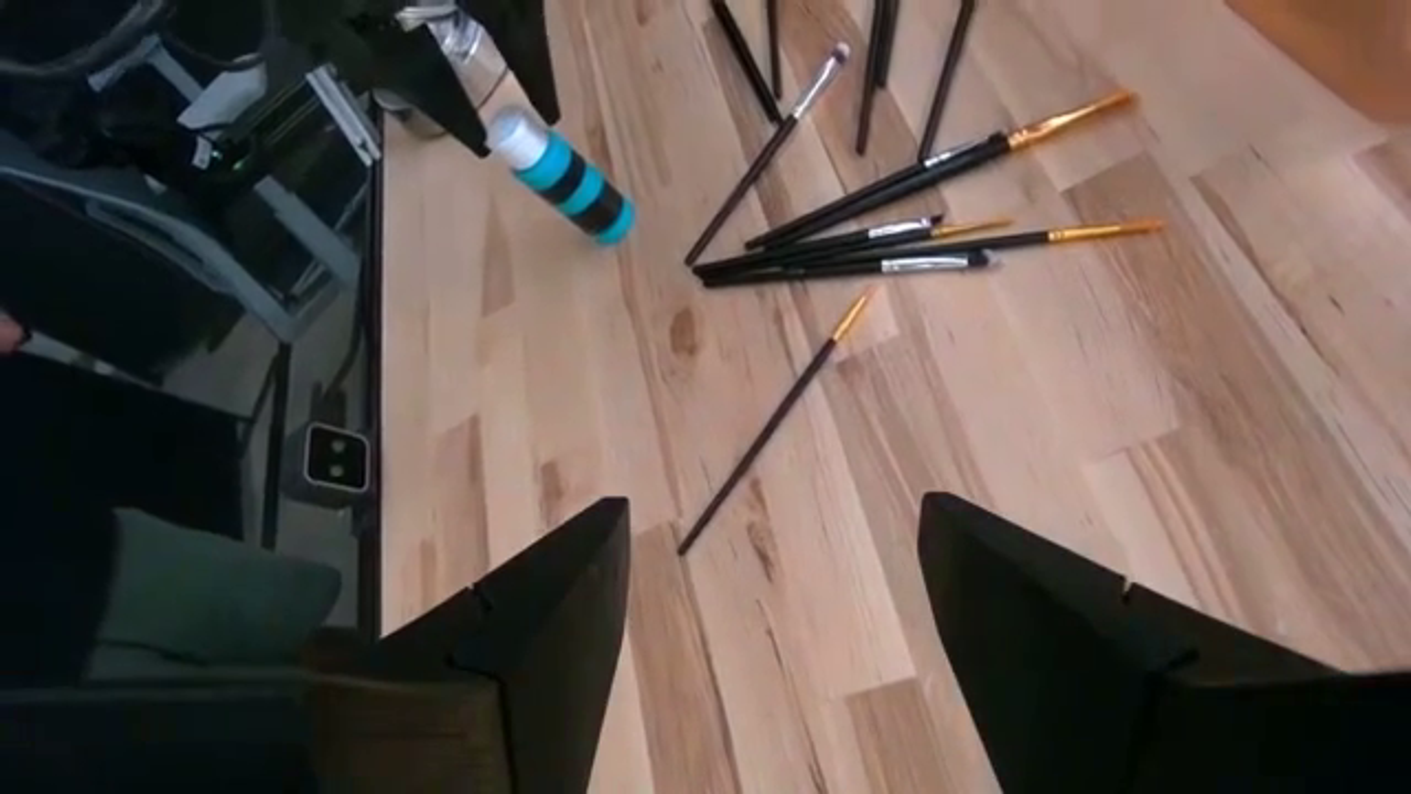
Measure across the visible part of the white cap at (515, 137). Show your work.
Real size ≈ 3.3 cm
Edge pixels: (494, 116), (538, 160)
Apparent size = √((538 - 494)² + (160 - 116)²) = 62 px
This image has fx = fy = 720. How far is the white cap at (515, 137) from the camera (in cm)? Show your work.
Depth = focal length × real size / apparent size = 720 × 3.3 / 62 = 38.3 cm
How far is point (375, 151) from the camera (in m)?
0.64
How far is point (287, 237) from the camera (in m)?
1.28
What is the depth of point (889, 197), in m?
0.36
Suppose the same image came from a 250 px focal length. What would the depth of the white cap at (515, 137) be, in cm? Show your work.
Depth = focal length × real size / apparent size = 250 × 3.3 / 62 = 13.3 cm
